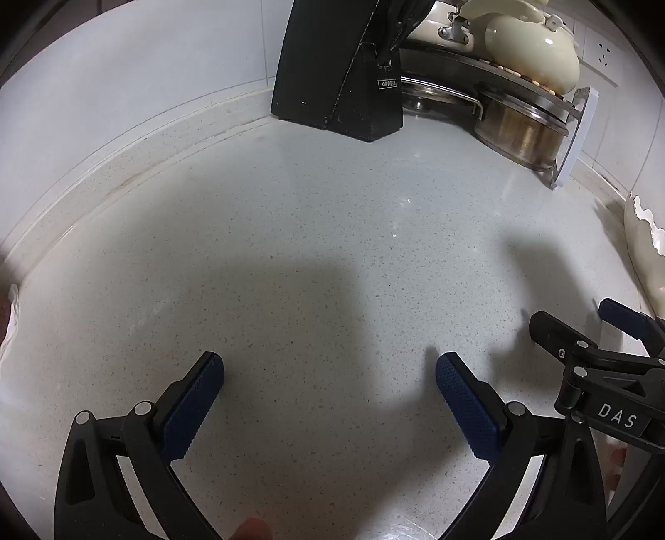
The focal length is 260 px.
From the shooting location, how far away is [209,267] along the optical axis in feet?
0.490

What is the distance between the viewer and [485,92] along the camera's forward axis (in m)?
0.229

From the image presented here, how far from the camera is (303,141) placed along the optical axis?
25.8cm

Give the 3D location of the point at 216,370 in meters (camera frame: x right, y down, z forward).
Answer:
(-0.050, 0.040, 0.101)

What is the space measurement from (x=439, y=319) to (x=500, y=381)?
1.98 inches

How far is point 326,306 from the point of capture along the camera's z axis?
0.134 m

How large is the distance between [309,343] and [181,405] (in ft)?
0.222

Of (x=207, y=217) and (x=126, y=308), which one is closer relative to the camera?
(x=126, y=308)

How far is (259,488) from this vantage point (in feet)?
0.259

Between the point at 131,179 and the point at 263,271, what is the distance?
0.259 meters

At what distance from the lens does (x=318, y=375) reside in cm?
11.2

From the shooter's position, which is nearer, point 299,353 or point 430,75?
point 299,353

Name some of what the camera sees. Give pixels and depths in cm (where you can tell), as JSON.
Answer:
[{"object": "speckled white countertop", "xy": [311, 249], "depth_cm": 15.8}, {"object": "cream teapot", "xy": [532, 54]}, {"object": "cream bowl", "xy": [644, 257]}]

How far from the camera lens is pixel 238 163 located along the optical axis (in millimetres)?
230

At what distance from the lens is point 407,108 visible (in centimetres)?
36.5

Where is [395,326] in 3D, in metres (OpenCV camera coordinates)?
(0.034, 0.023, 0.126)

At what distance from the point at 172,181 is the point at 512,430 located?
315 millimetres

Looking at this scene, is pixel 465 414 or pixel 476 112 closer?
pixel 465 414
